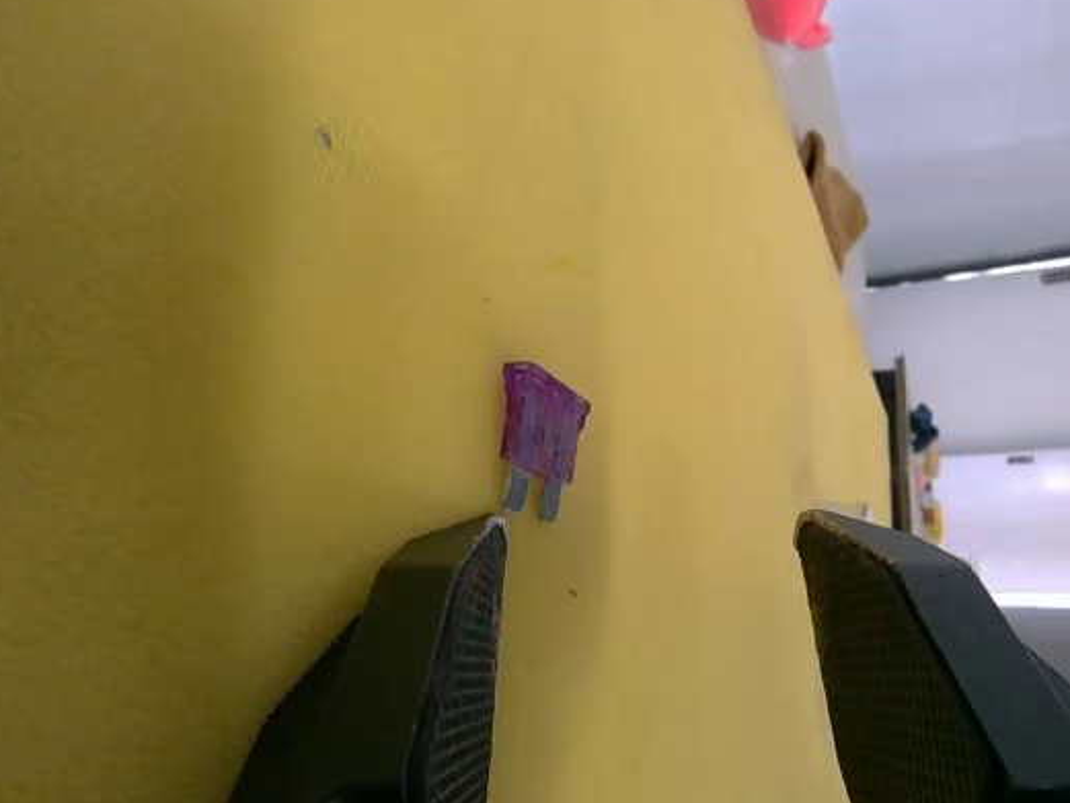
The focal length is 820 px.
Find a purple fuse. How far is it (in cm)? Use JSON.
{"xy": [547, 415], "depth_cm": 11.8}
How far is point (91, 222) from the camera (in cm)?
6.5
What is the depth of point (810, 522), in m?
0.10
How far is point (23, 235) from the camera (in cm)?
6.0
